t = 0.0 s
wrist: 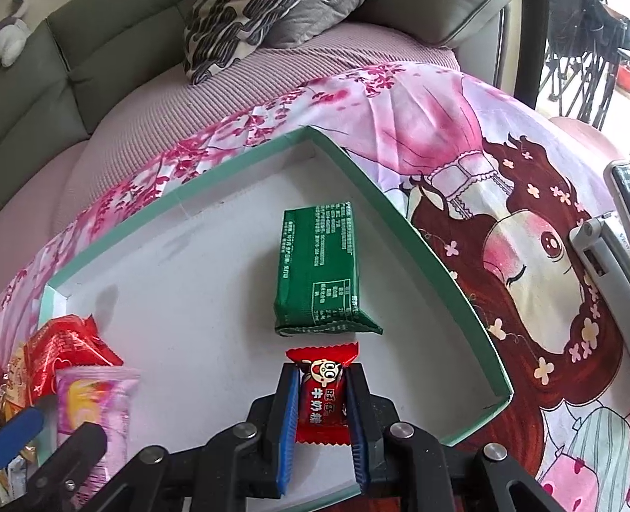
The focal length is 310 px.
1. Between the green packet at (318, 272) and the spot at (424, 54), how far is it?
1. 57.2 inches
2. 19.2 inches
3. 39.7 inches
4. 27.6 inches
2.
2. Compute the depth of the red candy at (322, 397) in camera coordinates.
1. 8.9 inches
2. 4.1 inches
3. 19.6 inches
2.
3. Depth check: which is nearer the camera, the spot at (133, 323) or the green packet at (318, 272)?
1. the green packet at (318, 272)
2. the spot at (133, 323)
1.
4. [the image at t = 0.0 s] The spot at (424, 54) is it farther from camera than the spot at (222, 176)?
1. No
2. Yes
2.
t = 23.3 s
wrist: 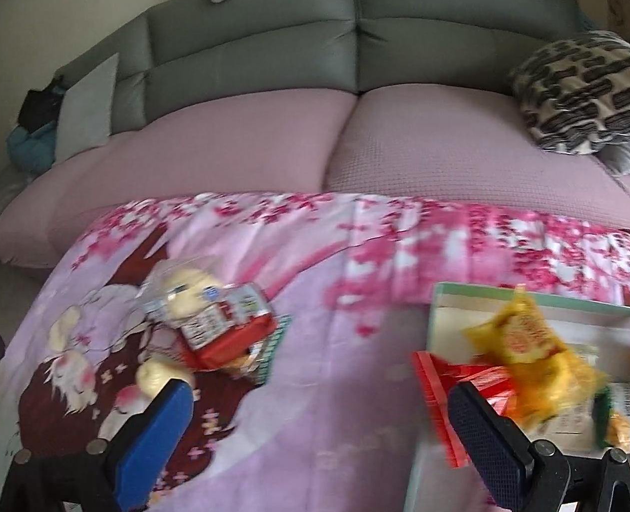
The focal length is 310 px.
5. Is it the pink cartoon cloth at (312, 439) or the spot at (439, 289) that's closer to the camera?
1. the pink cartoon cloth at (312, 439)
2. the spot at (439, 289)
1.
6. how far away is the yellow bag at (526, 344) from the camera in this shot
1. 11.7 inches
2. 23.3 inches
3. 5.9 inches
3.
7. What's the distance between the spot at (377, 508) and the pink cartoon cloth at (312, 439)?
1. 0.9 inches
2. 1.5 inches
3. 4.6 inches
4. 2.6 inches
4.
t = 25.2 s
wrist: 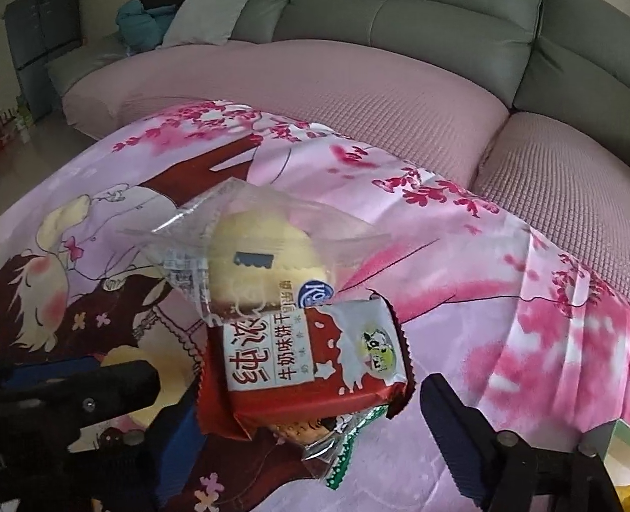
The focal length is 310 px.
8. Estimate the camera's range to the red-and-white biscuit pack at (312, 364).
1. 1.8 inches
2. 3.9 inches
2.
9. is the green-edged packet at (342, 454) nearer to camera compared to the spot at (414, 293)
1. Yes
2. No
1.
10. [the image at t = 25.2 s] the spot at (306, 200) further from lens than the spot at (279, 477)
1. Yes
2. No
1.
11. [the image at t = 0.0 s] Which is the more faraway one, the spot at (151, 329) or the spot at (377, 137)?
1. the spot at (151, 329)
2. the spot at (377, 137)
2.
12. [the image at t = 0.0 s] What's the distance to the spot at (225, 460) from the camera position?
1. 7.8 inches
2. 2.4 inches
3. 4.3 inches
2.
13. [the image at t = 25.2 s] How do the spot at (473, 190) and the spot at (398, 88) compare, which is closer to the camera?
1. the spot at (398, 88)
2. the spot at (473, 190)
2.
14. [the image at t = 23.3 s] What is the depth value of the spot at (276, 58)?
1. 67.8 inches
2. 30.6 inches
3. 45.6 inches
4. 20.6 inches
2.
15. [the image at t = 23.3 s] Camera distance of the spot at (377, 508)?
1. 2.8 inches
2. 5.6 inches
2.
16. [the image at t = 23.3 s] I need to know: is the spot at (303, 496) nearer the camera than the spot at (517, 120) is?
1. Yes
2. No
1.
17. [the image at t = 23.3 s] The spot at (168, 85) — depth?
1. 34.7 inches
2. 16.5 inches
1.
